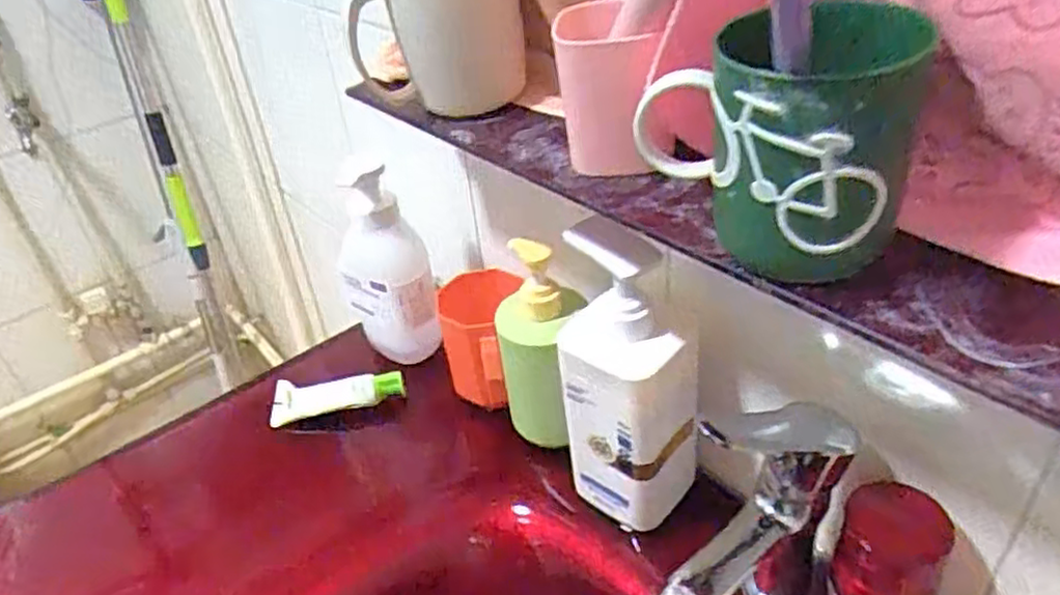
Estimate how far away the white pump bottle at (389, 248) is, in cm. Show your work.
Edge pixels: (356, 157), (408, 365)
Actual size ≈ 20.6 cm
Size in pixels = √((408 - 356)² + (365 - 157)²) = 214 px
Focal length ≈ 730 px
Depth = focal length × actual size / size in pixels = 730 × 20.6 / 214 = 70.3 cm
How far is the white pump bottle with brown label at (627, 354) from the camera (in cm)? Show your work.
Edge pixels: (619, 223), (635, 531)
Actual size ≈ 21.8 cm
Size in pixels = √((635 - 619)² + (531 - 223)²) = 308 px
Depth = focal length × actual size / size in pixels = 730 × 21.8 / 308 = 51.7 cm
